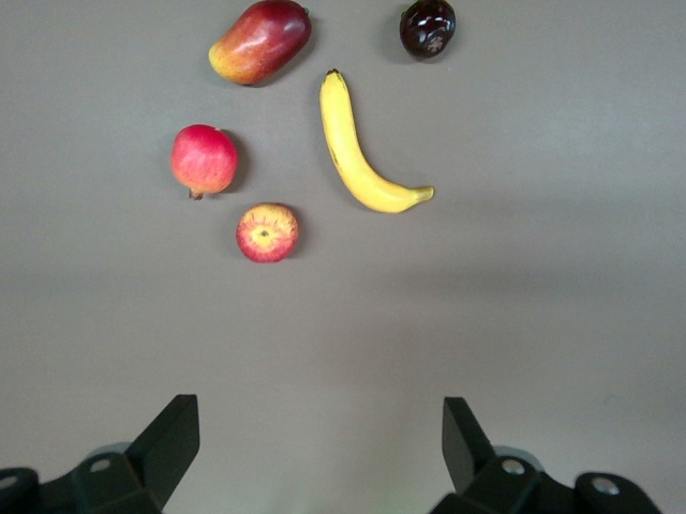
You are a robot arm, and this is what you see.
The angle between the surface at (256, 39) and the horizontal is 6 deg.
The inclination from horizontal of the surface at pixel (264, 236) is 4 deg.
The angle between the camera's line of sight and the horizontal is 77 deg.
